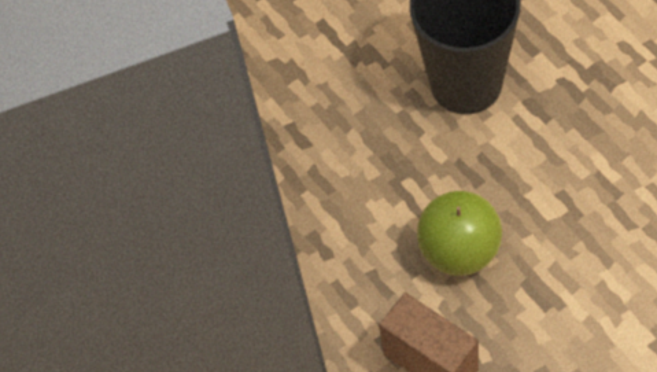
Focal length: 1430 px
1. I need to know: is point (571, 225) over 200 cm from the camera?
Nope
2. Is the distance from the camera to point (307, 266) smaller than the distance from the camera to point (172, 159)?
Nope
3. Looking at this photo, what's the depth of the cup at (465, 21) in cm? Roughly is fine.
108 cm
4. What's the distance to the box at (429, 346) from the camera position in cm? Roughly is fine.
94 cm
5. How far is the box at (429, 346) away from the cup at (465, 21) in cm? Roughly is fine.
27 cm
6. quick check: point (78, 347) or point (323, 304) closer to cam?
Point (78, 347)
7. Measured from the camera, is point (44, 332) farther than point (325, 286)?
Nope
